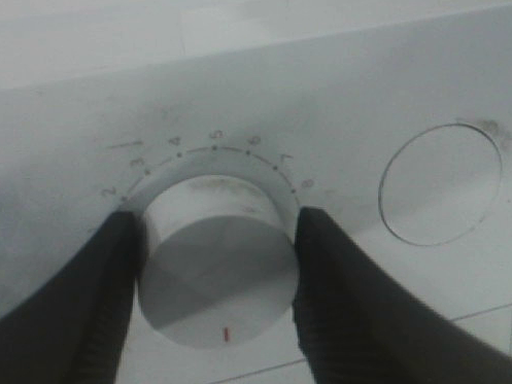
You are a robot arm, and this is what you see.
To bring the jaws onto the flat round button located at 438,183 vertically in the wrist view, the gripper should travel 8 millimeters up.
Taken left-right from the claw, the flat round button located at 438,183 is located 60 millimeters to the right.
